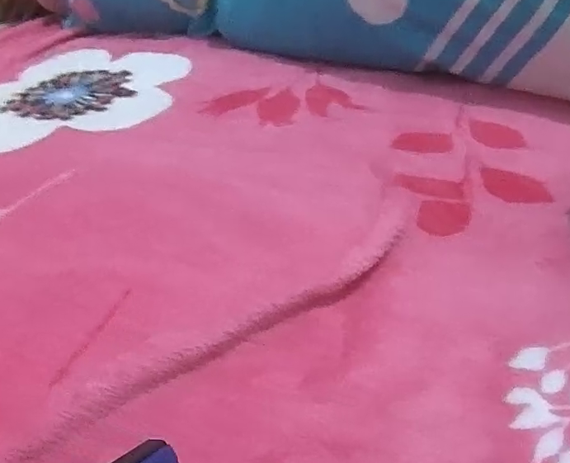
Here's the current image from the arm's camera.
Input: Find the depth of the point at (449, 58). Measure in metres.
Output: 0.507
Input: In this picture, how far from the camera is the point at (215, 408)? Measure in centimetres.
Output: 21.0
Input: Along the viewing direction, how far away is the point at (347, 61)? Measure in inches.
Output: 22.4
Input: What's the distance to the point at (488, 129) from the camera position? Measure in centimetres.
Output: 45.8
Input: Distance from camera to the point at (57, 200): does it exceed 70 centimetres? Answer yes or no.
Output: No.
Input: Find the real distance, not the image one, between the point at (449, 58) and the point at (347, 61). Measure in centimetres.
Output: 10.2
